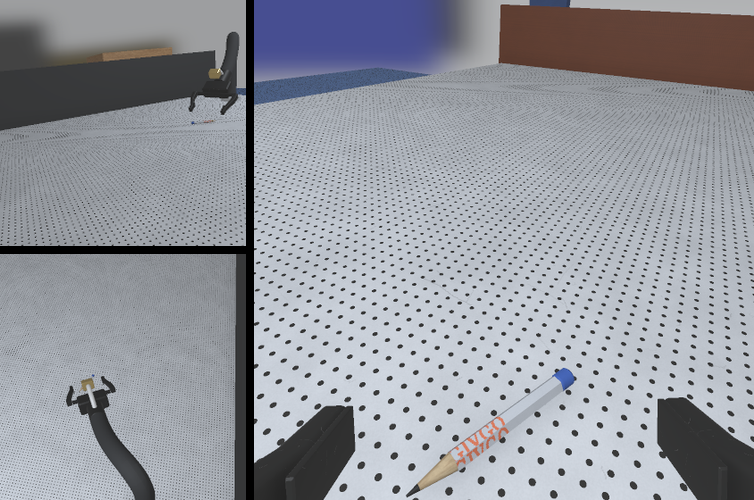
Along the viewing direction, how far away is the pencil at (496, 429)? about 6 inches
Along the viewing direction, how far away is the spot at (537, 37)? about 47 inches
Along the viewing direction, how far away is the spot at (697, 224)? about 12 inches
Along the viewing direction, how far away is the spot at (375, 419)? about 6 inches
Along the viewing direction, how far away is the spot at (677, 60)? about 42 inches
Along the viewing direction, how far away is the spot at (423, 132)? about 20 inches
